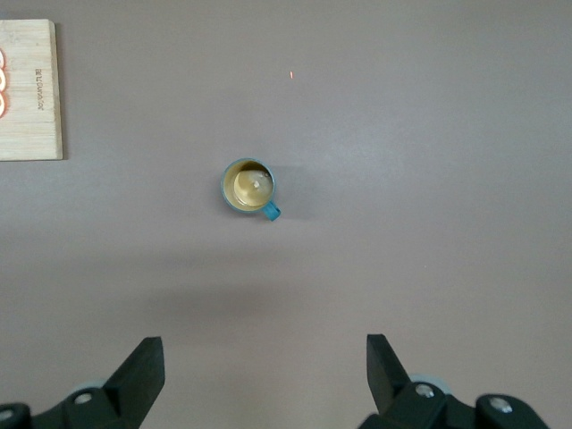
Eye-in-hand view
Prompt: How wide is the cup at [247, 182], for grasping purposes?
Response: around 9.5 cm

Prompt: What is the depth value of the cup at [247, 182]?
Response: around 62.2 cm

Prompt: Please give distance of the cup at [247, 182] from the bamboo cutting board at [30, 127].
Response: around 39.9 cm

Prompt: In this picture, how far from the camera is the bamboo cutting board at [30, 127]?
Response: around 61.3 cm

